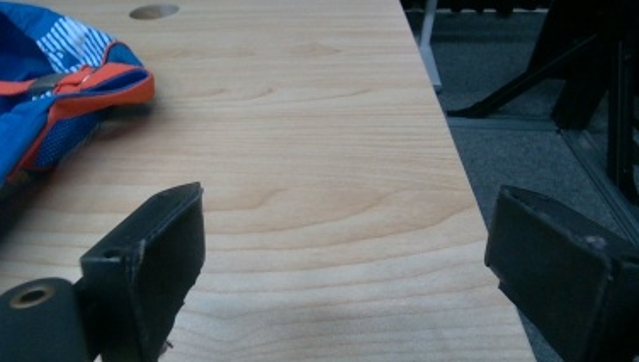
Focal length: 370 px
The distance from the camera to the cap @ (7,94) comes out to 211 mm.
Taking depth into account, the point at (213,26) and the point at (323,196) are 244 mm apart.
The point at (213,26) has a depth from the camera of 340 mm.
